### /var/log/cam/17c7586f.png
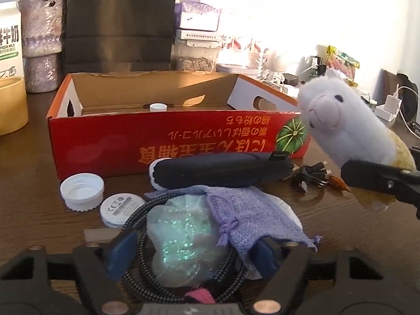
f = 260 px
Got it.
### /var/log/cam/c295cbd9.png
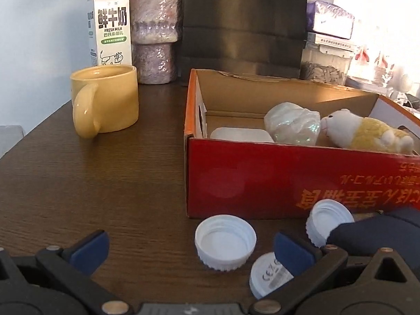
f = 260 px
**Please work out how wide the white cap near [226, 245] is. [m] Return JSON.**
{"value_m": 0.040}

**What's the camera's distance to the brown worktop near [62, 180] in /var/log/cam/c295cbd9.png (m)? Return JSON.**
{"value_m": 0.246}

